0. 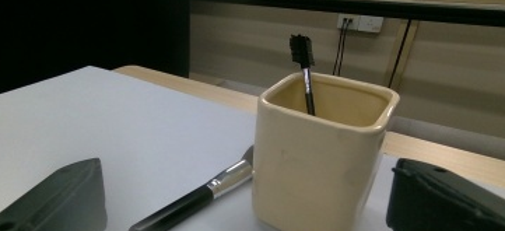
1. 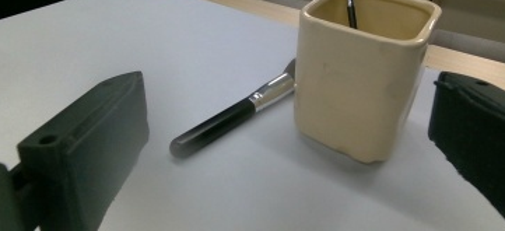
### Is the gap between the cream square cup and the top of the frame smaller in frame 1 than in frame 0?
Yes

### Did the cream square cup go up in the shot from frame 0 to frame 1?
Yes

